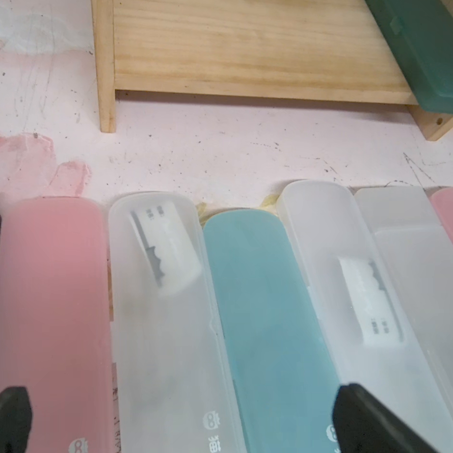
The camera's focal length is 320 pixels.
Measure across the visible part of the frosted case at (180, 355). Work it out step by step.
Actual span: about 7.5 cm
Edges: (115, 360), (225, 352)
Span in pixels = sqrt((225 - 115)^2 + (360 - 352)^2) = 110 px
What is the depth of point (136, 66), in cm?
27.5
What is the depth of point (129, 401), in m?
0.201
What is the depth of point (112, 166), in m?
0.304
